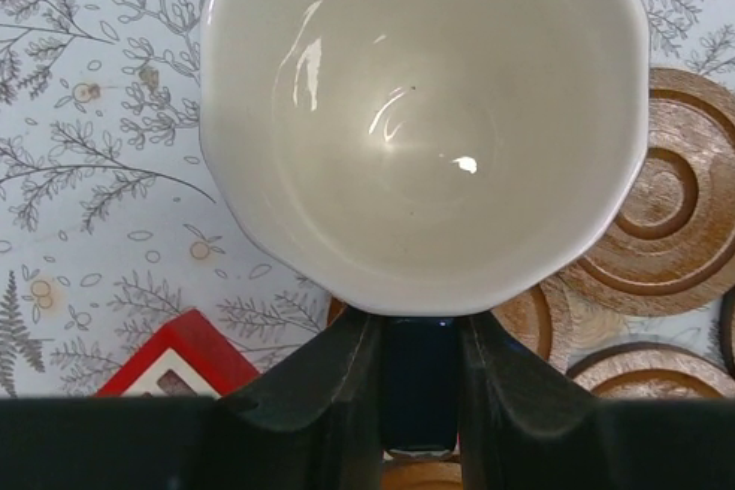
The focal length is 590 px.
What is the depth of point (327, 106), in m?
0.123
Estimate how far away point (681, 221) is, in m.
0.260
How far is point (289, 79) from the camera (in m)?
0.117
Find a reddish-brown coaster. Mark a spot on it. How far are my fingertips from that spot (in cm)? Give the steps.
Where the fingertips would meet: at (422, 294), depth ≈ 14.9 cm
Reddish-brown coaster: at (689, 232), depth ≈ 25.9 cm
Forward = object depth - fingertip depth = 25.9 - 14.9 = 11.0 cm
Right of the fingertips ≈ 11.8 cm
Down from the fingertips ≈ -1.4 cm
Total distance = √(forward² + right² + down²) = √(11.0² + 11.8² + (-1.4)²) = 16.2 cm
